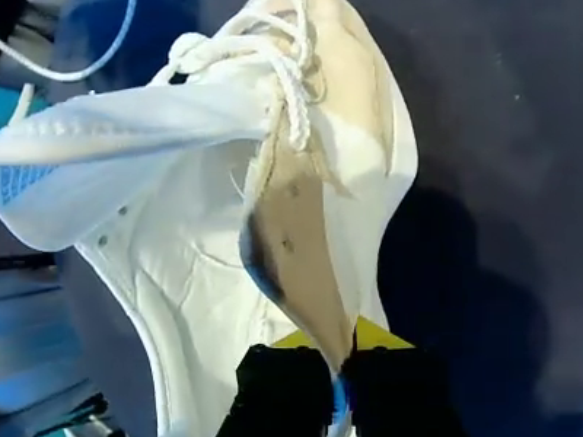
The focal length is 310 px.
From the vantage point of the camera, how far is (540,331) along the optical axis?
15.0 centimetres

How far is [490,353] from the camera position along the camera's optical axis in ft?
0.538

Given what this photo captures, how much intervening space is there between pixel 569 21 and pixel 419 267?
0.235m

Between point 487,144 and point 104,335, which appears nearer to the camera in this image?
point 487,144

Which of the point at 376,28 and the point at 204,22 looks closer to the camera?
the point at 376,28

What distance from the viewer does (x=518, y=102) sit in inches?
5.95

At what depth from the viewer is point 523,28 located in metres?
0.143

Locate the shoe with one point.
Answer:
[207, 181]

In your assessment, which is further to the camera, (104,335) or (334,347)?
(104,335)

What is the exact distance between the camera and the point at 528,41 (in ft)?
0.469

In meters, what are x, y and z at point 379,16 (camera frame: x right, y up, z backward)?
(0.059, 0.148, -0.182)

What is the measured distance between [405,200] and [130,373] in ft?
1.129

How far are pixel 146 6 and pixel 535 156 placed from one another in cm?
41.7

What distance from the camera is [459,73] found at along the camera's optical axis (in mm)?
165

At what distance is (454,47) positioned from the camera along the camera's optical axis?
165 mm

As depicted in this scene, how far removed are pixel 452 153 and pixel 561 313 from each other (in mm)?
142

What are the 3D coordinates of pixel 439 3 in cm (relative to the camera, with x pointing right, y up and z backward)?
(10.2, 15.9, -16.5)

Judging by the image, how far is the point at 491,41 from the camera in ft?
0.505
